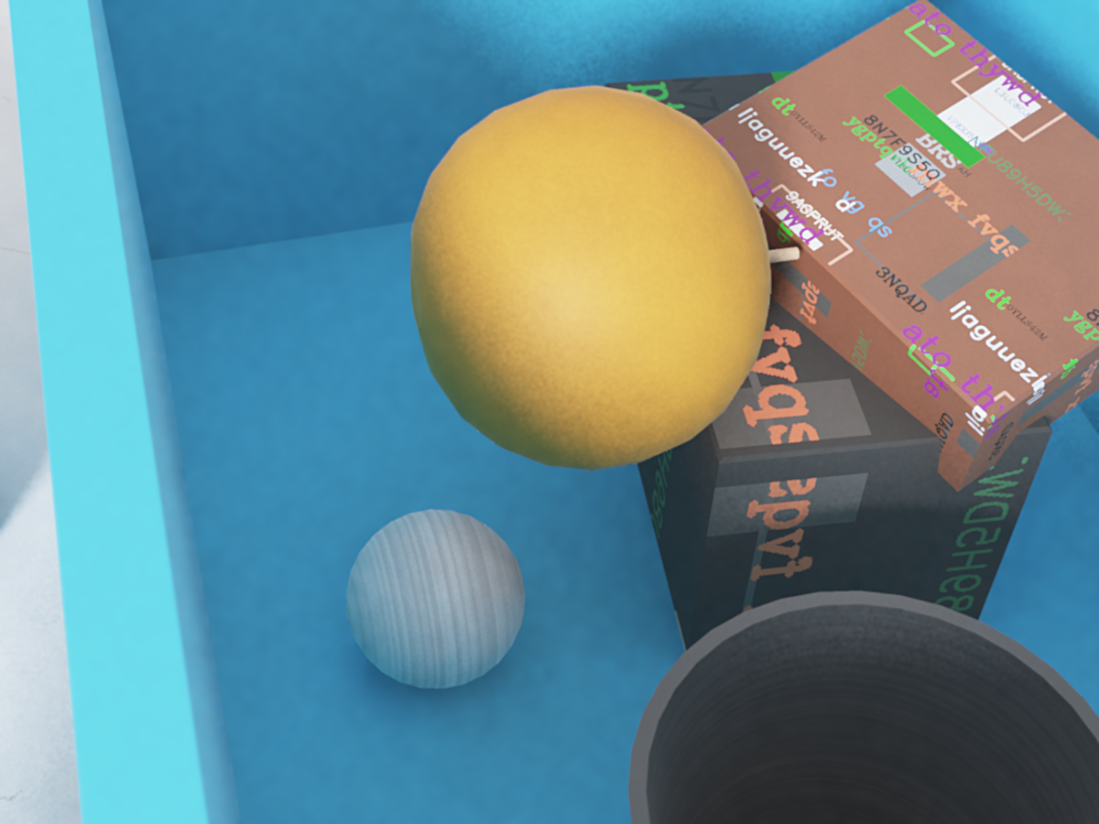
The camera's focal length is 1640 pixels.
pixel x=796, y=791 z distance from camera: 33.1 cm
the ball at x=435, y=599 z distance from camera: 34.7 cm
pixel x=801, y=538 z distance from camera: 35.2 cm
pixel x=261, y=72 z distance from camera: 43.2 cm
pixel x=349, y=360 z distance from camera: 44.4 cm
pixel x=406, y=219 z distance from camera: 48.2 cm
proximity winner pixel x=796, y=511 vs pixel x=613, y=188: pixel x=613, y=188
